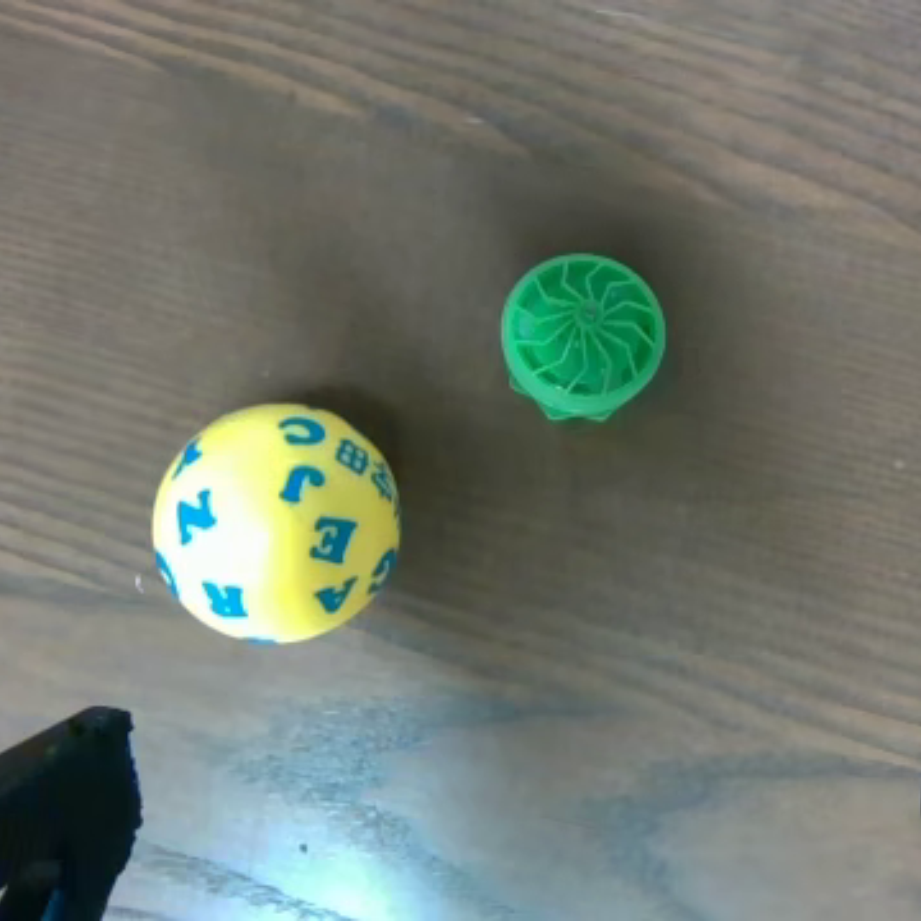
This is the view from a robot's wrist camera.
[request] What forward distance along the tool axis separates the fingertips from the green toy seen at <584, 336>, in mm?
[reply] 177 mm forward.
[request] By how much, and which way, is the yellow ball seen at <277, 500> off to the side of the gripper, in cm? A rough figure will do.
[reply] Estimate: 6 cm left.
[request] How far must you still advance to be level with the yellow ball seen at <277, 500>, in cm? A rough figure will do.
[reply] Something like 11 cm.
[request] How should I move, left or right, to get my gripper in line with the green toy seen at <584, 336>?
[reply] Going by the photo, right.
